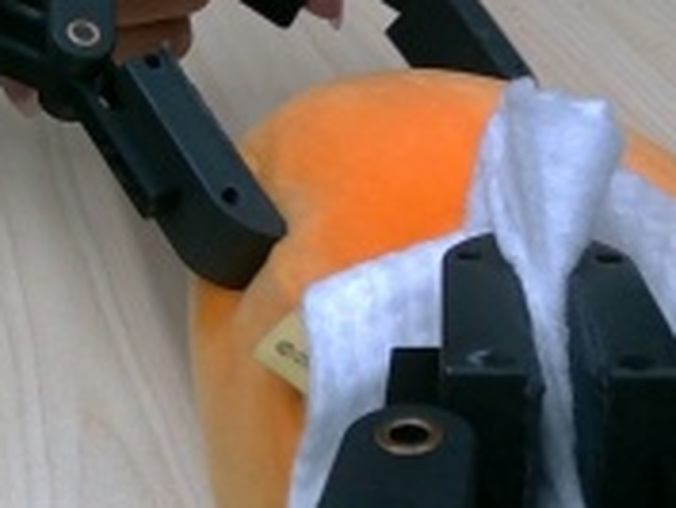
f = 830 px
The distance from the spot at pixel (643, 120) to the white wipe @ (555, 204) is 24.9cm.
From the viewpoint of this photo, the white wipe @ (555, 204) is 9.4cm away.
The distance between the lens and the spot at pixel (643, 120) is 31.8cm.
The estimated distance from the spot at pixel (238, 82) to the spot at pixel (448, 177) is 22.3cm.
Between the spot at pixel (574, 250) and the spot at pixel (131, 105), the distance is 8.2cm.
